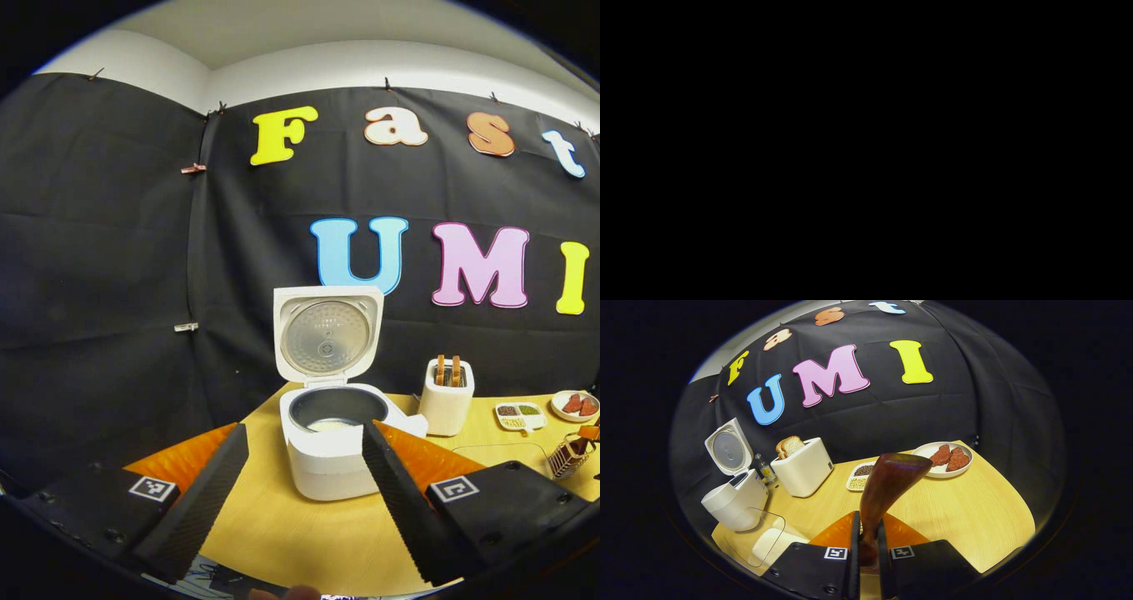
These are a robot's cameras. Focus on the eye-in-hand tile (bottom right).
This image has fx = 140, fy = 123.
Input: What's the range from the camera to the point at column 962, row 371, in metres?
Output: About 0.417 metres.
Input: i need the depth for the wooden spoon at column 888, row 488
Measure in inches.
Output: About 3.2 inches.
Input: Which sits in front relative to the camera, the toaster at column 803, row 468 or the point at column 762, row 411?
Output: The toaster at column 803, row 468.
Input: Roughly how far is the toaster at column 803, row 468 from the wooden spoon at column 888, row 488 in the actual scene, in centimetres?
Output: About 38.2 centimetres.
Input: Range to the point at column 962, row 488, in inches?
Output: About 10.0 inches.
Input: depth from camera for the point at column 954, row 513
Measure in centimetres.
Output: About 20.2 centimetres.
